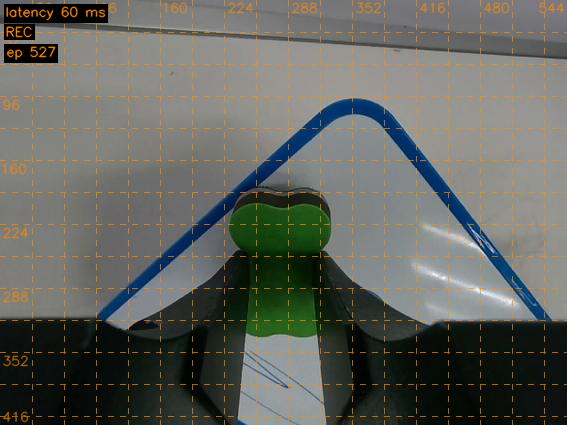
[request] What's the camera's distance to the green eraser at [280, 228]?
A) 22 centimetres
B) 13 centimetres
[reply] B)
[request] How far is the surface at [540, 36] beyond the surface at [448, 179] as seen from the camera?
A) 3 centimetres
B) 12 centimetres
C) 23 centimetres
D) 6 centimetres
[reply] D)
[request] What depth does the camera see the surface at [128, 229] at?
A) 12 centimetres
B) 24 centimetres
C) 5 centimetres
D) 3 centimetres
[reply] B)
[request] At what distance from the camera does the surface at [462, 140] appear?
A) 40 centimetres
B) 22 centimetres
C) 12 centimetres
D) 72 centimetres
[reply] A)
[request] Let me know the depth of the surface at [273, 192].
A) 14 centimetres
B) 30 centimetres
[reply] A)
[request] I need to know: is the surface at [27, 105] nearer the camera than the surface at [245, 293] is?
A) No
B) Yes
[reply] A)
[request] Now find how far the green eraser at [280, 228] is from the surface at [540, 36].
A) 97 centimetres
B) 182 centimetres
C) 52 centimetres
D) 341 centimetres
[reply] C)
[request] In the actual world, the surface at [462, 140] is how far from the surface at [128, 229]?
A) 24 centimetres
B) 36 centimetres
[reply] B)
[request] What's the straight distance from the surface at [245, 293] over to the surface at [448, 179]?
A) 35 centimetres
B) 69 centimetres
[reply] A)
